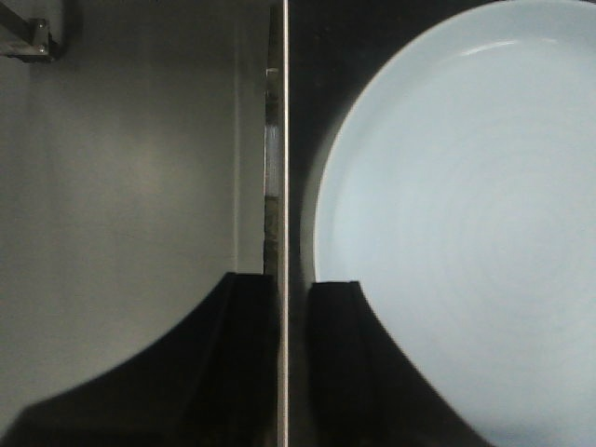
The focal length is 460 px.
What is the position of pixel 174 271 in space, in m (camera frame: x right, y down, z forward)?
(-0.225, 0.137, 0.921)

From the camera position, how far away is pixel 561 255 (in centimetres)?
19.1

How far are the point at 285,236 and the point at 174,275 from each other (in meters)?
0.77

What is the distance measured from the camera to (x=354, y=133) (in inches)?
7.49

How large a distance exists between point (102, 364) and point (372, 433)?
96.1cm

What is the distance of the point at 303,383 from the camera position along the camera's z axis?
0.19 metres

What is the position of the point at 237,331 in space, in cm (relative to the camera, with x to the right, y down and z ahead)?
(-0.9, 2.5, 8.8)

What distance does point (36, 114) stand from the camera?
917 mm

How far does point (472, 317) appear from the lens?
0.19 metres

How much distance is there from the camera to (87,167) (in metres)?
0.92

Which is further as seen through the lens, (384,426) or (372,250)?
(372,250)

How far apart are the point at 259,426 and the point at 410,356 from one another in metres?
0.12

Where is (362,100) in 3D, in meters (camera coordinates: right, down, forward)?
(0.031, -0.042, 0.186)

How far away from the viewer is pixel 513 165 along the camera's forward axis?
0.19 metres

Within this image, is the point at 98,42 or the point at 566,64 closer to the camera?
the point at 566,64

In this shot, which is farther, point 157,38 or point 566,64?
point 157,38

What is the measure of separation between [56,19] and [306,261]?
3.102 feet

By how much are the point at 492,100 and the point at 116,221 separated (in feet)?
2.77

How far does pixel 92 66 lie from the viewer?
92.2cm

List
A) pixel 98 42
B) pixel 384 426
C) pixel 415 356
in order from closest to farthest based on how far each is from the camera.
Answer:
pixel 384 426, pixel 415 356, pixel 98 42

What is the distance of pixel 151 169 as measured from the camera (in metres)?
0.92

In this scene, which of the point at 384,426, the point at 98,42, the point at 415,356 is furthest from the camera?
the point at 98,42

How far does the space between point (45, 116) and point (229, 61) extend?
381 millimetres
